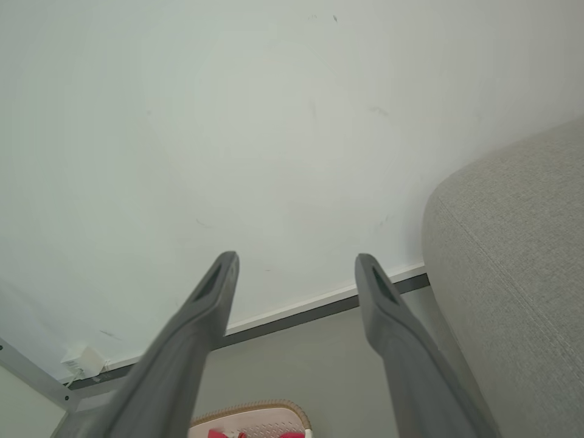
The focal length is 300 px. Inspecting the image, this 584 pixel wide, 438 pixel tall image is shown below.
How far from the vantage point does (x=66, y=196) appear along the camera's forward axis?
65.5 cm

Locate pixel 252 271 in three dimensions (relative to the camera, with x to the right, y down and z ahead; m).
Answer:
(-0.098, 0.129, 0.726)

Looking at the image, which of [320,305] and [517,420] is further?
[320,305]

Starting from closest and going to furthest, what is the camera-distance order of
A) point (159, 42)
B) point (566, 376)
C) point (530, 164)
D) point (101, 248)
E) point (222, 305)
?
point (222, 305), point (566, 376), point (530, 164), point (159, 42), point (101, 248)

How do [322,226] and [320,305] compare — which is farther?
[320,305]

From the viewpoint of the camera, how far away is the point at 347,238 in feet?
2.194

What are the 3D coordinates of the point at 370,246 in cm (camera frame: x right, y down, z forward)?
(17.7, 6.2, 67.4)

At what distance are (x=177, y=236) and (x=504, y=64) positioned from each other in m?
0.710

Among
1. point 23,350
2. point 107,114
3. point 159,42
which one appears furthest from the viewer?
point 23,350

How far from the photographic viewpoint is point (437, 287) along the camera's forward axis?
45.7 cm

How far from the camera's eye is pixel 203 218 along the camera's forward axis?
66.3 centimetres

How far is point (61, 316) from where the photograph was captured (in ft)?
2.747

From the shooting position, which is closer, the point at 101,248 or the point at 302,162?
the point at 302,162

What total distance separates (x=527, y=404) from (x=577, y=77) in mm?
563

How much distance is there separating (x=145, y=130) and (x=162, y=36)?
0.164 m

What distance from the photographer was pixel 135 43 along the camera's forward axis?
0.515m

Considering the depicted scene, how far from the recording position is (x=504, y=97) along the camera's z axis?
51.5cm

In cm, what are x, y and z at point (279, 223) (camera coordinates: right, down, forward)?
(-2.9, 1.0, 65.9)

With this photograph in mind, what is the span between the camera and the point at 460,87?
51.4 centimetres

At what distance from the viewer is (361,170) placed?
1.950 ft

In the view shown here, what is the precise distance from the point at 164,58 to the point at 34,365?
832mm

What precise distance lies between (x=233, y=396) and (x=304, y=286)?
316 mm

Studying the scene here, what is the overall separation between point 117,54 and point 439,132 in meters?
0.579
